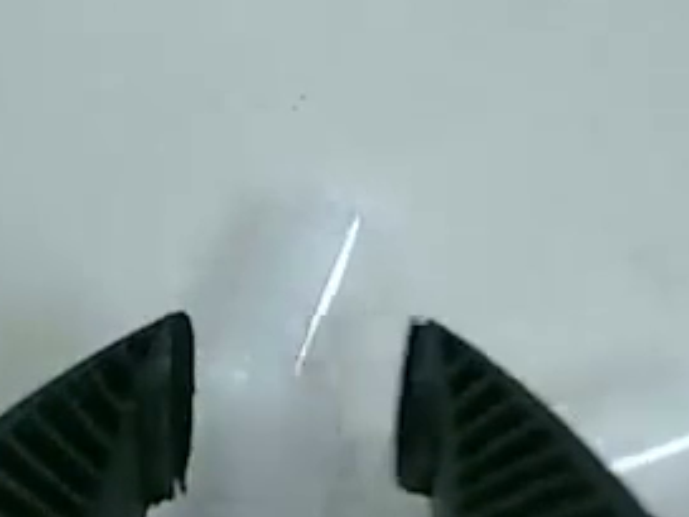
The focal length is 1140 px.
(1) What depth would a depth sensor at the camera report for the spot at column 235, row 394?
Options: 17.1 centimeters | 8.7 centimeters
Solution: 17.1 centimeters
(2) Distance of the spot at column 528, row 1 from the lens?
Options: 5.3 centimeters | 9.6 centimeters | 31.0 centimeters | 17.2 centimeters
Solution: 17.2 centimeters
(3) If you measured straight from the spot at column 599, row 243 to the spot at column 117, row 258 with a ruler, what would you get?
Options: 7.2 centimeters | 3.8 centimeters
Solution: 7.2 centimeters
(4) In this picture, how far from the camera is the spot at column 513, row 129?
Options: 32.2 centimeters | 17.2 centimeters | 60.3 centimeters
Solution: 17.2 centimeters
